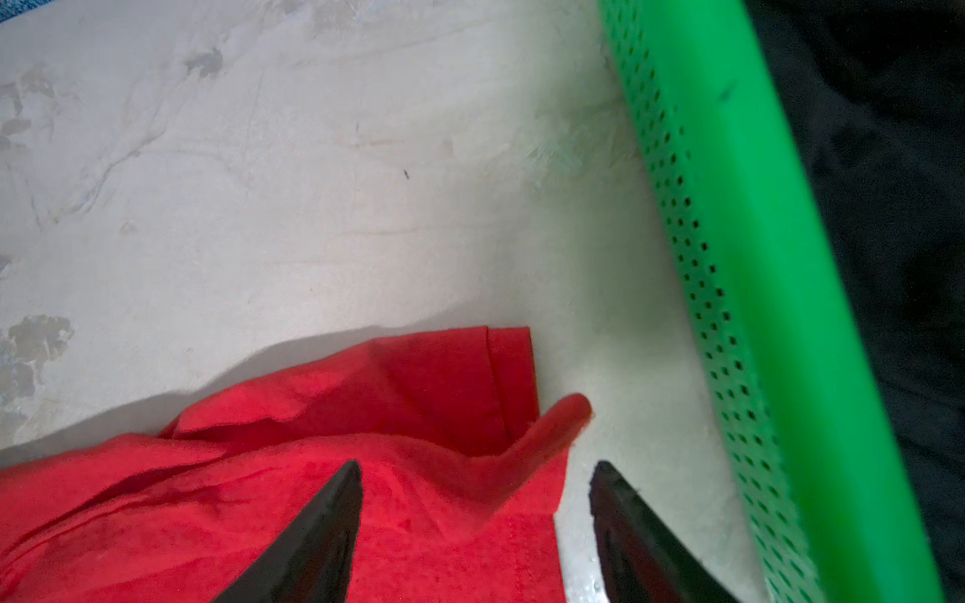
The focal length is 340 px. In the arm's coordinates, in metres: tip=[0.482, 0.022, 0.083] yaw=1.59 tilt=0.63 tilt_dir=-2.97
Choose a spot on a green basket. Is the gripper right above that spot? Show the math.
Green basket: pixel (815, 461)
Going straight down, the gripper lands at: (488, 441)
Offset right in the picture ~ 0.061 m
Offset up in the picture ~ 0.019 m (as if seen from straight overhead; perspective puts the point's pixel below the landing spot)
Picture right, in the arm's axes = (cos(yaw), sin(yaw)) = (cos(1.59), sin(1.59)) = (-0.019, 1.000)
Picture up, in the arm's axes = (-sin(yaw), cos(yaw)) = (-1.000, -0.019)
Move = offset right * picture right + offset up * picture up = 0.061 * (-0.019, 1.000) + 0.019 * (-1.000, -0.019) = (-0.020, 0.061) m
Goal = tip + move = (0.482, 0.022) + (-0.020, 0.061) = (0.462, 0.083) m
Length of the move = sqrt((-0.020)**2 + 0.061**2) = 0.064 m
Lined up (within 0.02 m)? 0.064 >= 0.02, so no
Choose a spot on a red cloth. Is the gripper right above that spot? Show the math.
Red cloth: pixel (142, 518)
Going straight down, the gripper lands at: (488, 441)
Offset right in the picture ~ -0.154 m
Offset up in the picture ~ -0.031 m
Picture right, in the arm's axes = (cos(yaw), sin(yaw)) = (cos(1.59), sin(1.59)) = (-0.019, 1.000)
Picture up, in the arm's axes = (-sin(yaw), cos(yaw)) = (-1.000, -0.019)
Move = offset right * picture right + offset up * picture up = -0.154 * (-0.019, 1.000) + (-0.031) * (-1.000, -0.019) = (0.034, -0.153) m
Goal = tip + move = (0.482, 0.022) + (0.034, -0.153) = (0.516, -0.131) m
Length of the move = sqrt(0.034**2 + (-0.153)**2) = 0.157 m
Lined up (within 0.02 m)? 0.157 >= 0.02, so no
